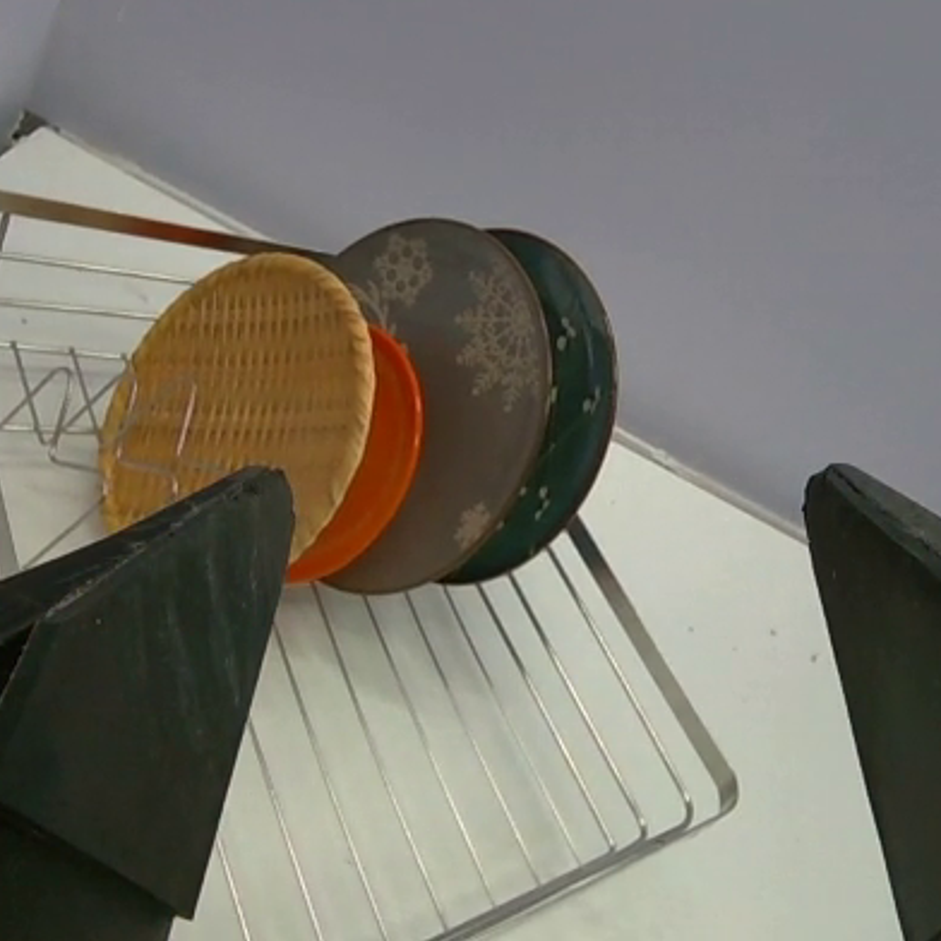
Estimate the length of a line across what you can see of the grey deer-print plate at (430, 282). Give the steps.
Actual size ≈ 19.8 cm
Edge pixels: (438, 576), (443, 218)
Size in the image = sqrt((443 - 438)^2 + (576 - 218)^2) = 358 px
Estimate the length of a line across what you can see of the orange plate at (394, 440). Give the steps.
Actual size ≈ 11.7 cm
Edge pixels: (334, 572), (407, 356)
Size in the image = sqrt((407 - 334)^2 + (572 - 356)^2) = 228 px
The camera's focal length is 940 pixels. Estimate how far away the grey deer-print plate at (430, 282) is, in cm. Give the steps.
Distance from the camera = focal length * actual size / size in the image = 940 * 19.8 / 358 = 52.0 cm
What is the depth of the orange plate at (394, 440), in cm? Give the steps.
Distance from the camera = focal length * actual size / size in the image = 940 * 11.7 / 228 = 48.2 cm
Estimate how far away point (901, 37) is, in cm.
69.9
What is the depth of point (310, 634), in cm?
49.9
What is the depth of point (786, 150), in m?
0.752
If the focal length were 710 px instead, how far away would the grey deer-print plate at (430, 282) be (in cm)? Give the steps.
Distance from the camera = focal length * actual size / size in the image = 710 * 19.8 / 358 = 39.3 cm
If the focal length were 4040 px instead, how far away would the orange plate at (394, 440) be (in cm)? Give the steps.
Distance from the camera = focal length * actual size / size in the image = 4040 * 11.7 / 228 = 207.3 cm
